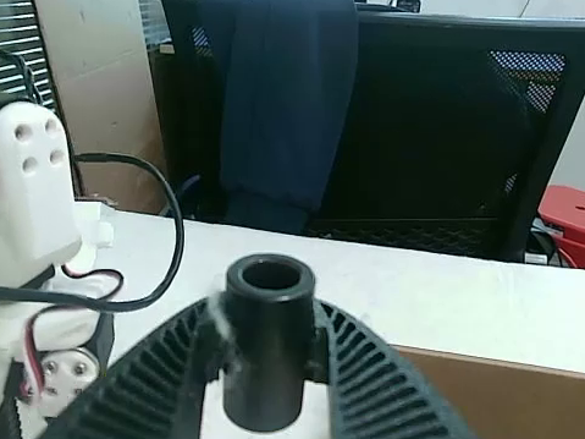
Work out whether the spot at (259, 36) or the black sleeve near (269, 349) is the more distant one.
the spot at (259, 36)

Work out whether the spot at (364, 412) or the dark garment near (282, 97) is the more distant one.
the dark garment near (282, 97)

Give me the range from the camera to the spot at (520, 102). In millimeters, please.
666 millimeters

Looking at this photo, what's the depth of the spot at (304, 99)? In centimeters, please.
60.8 centimeters

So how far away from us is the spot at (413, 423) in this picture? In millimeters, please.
90 millimeters

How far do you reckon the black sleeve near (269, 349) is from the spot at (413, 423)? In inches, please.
1.5 inches

